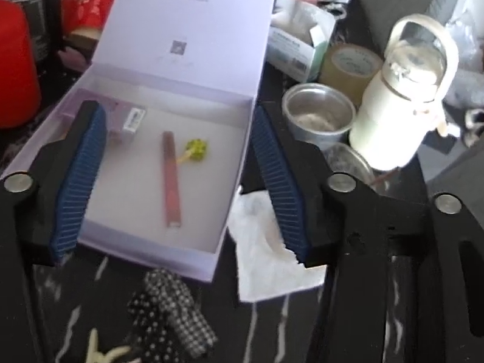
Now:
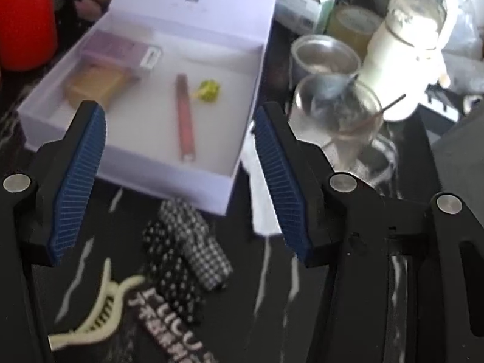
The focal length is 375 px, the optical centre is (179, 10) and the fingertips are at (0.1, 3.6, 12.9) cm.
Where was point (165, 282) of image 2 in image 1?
[149, 354]
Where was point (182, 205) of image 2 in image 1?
[166, 277]
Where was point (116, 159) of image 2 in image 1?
[98, 232]
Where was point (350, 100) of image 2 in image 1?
[345, 153]
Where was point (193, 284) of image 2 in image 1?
[177, 355]
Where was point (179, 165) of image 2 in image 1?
[164, 234]
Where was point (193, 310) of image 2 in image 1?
out of view
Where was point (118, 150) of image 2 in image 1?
[102, 218]
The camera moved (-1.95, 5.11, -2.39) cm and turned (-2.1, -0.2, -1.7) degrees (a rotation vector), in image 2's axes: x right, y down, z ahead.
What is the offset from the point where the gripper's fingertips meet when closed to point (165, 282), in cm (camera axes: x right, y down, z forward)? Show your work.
Same point in image 1: (149, 354)
Lens distortion: too large to triangulate
Estimated depth ≈ 23.6 cm
Right of the camera ≈ -1.1 cm
Down from the camera ≈ 21.2 cm
Offset = (right, down, depth) - fingertips = (-1.1, 21.2, 23.6) - (0.1, 3.6, 12.9) = (-1.2, 17.6, 10.7) cm
If I closed now, would that point be between the fingertips? no
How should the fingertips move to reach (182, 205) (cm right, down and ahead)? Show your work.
Same point in image 1: (166, 277)
Lens distortion: too large to triangulate
Estimated depth ≈ 30.3 cm
Right of the camera ≈ 0.2 cm
Down from the camera ≈ 17.4 cm
Offset = (right, down, depth) - fingertips = (0.2, 17.4, 30.3) - (0.1, 3.6, 12.9) = (0.1, 13.8, 17.4) cm
If I closed now, would that point be between the fingertips? no
